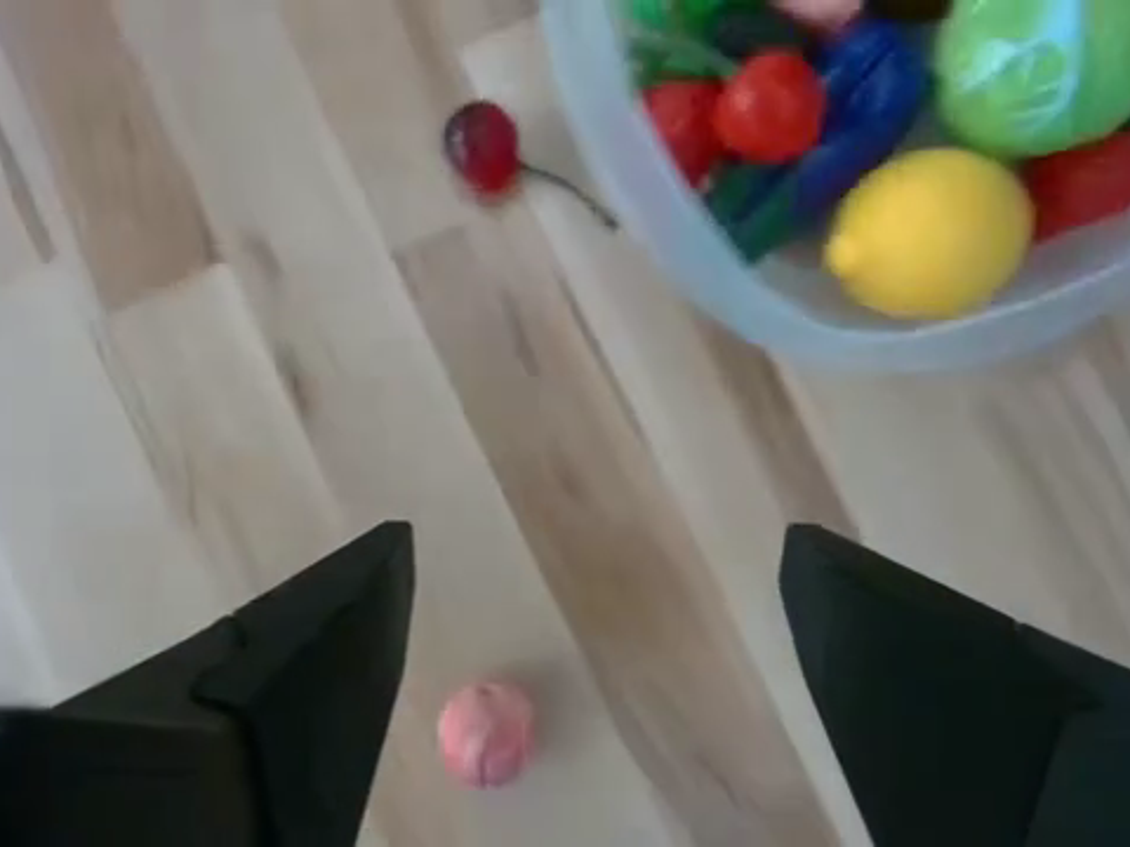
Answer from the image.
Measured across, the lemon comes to 4.6 centimeters.
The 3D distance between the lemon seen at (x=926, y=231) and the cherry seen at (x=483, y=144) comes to 11.6 centimeters.
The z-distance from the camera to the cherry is 21.1 centimeters.
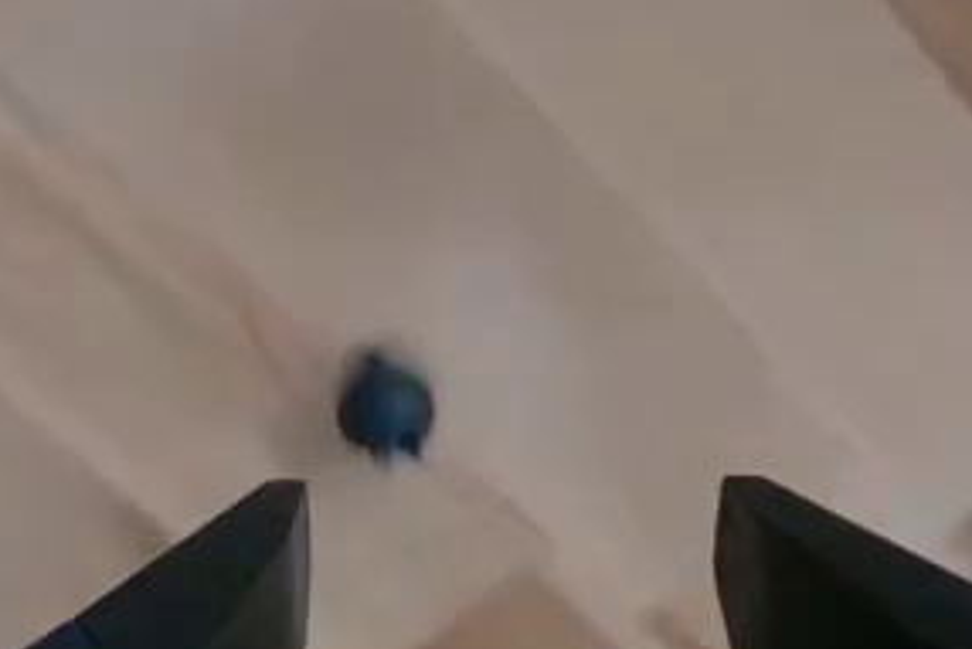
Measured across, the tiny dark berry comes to 1.5 centimeters.
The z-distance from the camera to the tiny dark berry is 16.6 centimeters.
